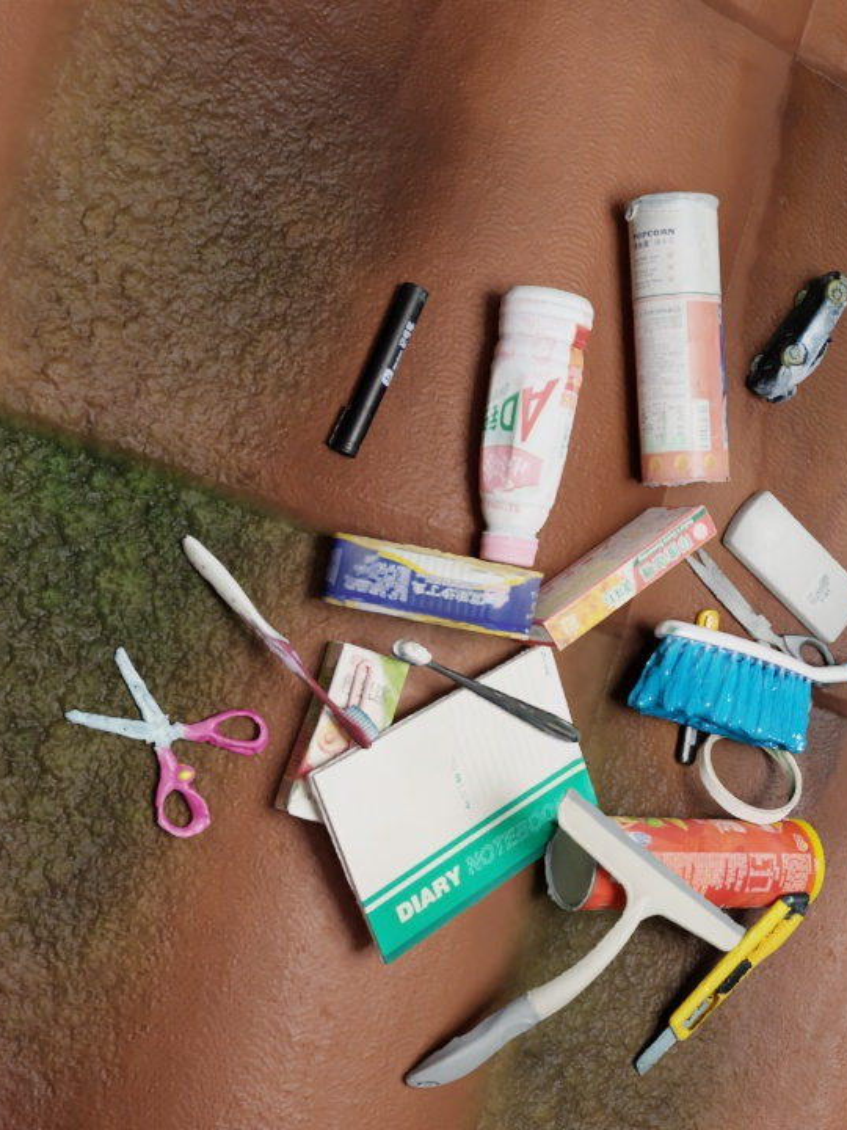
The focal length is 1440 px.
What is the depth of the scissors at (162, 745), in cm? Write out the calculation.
Edge pixels: (64, 714), (210, 821)
Physical size across the view ≈ 12.0 cm
Size in the image = √((210 - 64)² + (821 - 714)²) = 181 px
Depth = focal length · physical size / size in the image = 1440 · 12.0 / 181 = 95.5 cm
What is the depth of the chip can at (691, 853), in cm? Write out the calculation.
Edge pixels: (543, 865), (824, 862)
Physical size across the view ≈ 21.3 cm
Size in the image = √((824 - 543)² + (865 - 862)²) = 281 px
Depth = focal length · physical size / size in the image = 1440 · 21.3 / 281 = 109.2 cm
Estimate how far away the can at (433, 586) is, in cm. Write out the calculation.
Edge pixels: (326, 567), (535, 607)
Physical size across the view ≈ 14.7 cm
Size in the image = √((535 - 326)² + (607 - 567)²) = 213 px
Depth = focal length · physical size / size in the image = 1440 · 14.7 / 213 = 99.4 cm
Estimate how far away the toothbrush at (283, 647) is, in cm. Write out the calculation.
Edge pixels: (181, 540), (371, 744)
Physical size across the view ≈ 18.5 cm
Size in the image = √((371 - 181)² + (744 - 540)²) = 279 px
Depth = focal length · physical size / size in the image = 1440 · 18.5 / 279 = 95.5 cm
